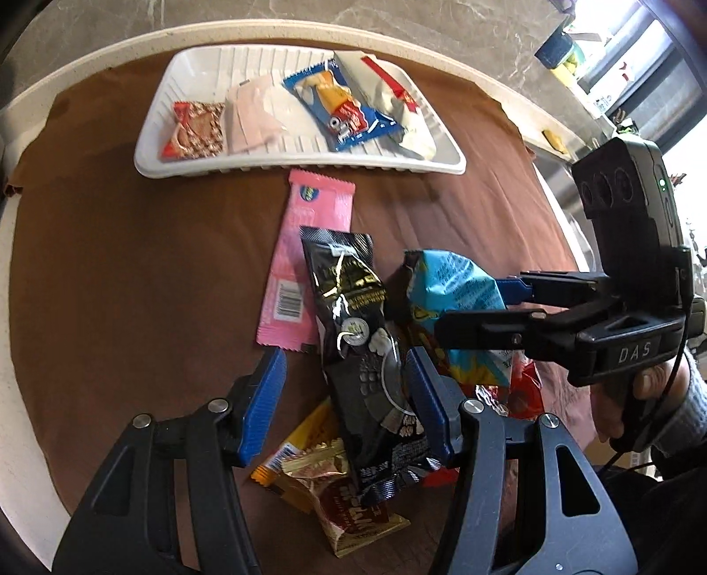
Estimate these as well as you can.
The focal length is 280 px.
[request] Give your best guess for how wide the black packet seen at (384,438) is. In meters, please. Roughly is fine.
[reply] 0.04
[request] Which is closer to the camera if you compare the black packet seen at (384,438) and the white tray seen at (202,74)?
[reply] black packet
